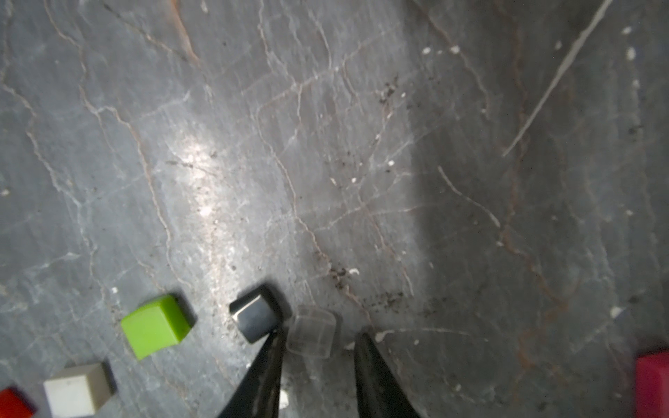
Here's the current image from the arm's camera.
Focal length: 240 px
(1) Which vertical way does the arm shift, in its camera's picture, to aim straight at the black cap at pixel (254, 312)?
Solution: up
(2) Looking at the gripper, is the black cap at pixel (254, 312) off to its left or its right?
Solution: left
